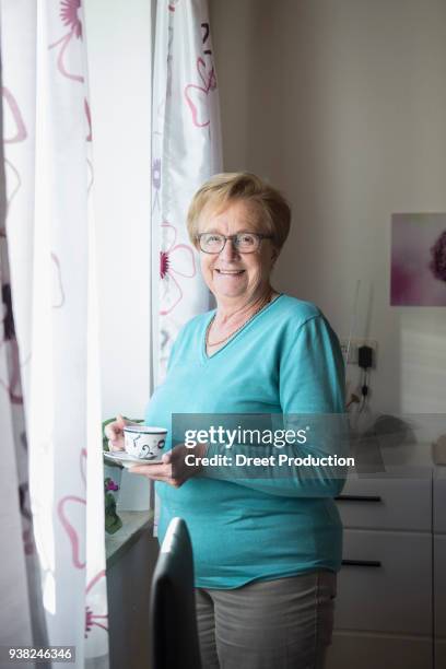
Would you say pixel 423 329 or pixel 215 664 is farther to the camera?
pixel 423 329

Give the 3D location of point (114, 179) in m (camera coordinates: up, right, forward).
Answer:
(0.38, -0.27, 1.76)

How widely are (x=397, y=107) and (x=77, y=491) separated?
1827 mm

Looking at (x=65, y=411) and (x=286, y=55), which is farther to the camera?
(x=286, y=55)

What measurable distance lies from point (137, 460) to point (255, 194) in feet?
1.60

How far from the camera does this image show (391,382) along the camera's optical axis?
7.52 ft

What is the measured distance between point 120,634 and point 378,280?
53.9 inches

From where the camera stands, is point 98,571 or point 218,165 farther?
point 218,165

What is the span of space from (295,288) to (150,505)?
0.93m

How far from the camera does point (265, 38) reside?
234cm

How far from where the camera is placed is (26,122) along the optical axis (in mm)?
820

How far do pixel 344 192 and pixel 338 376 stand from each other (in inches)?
56.6

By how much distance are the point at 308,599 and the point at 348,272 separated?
1.44 m

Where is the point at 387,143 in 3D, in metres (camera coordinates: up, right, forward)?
(0.62, 0.54, 2.31)

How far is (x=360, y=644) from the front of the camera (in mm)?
2012

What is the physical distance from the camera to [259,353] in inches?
42.4

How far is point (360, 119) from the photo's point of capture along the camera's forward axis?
2.32 metres

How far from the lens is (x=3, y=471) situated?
0.71 meters

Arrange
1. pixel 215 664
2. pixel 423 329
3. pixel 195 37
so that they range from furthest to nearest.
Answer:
pixel 423 329, pixel 195 37, pixel 215 664

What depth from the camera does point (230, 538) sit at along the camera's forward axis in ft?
3.53

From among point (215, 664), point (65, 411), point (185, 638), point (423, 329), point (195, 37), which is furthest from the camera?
point (423, 329)

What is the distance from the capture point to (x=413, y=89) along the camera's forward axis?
2.29 m

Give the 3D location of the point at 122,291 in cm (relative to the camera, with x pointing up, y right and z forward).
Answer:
(11, -25, 176)
